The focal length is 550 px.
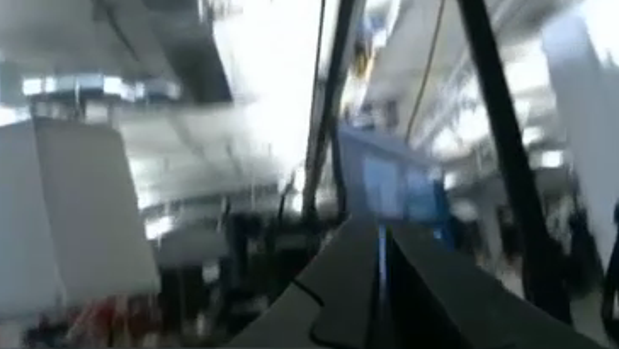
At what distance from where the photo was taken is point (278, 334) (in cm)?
6.3

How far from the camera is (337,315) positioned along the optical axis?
6.7cm

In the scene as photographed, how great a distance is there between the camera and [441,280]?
0.077m

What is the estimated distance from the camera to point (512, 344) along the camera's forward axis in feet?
0.195

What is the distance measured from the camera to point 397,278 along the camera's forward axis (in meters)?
0.091

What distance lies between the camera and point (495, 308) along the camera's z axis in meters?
0.068

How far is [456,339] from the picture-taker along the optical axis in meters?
0.066

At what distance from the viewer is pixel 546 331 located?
0.062m
